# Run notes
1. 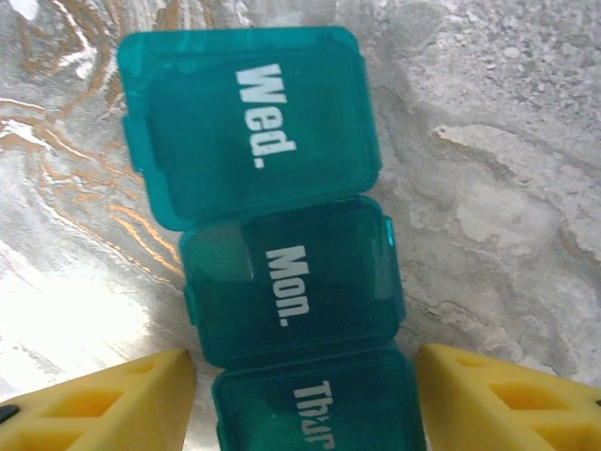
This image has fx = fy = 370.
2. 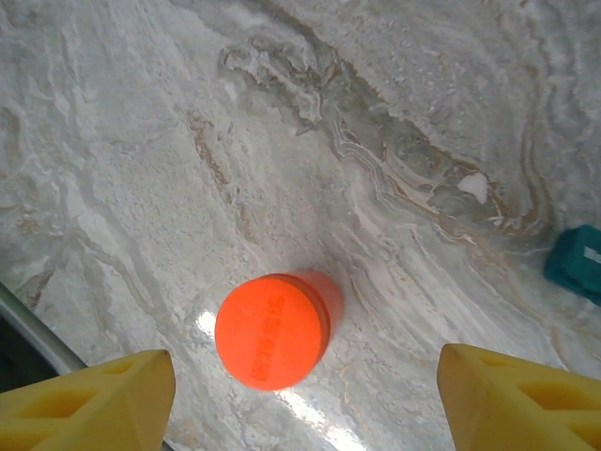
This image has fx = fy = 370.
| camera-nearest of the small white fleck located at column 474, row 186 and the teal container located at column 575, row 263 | the teal container |
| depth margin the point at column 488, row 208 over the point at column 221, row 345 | 86 mm |
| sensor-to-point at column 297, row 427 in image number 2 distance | 263 mm |
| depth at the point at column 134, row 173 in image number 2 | 307 mm |
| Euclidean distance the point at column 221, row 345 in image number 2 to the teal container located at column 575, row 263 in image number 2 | 204 mm |
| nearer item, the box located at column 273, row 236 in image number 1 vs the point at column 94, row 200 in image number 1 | the box located at column 273, row 236 in image number 1 |
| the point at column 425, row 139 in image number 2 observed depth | 266 mm |
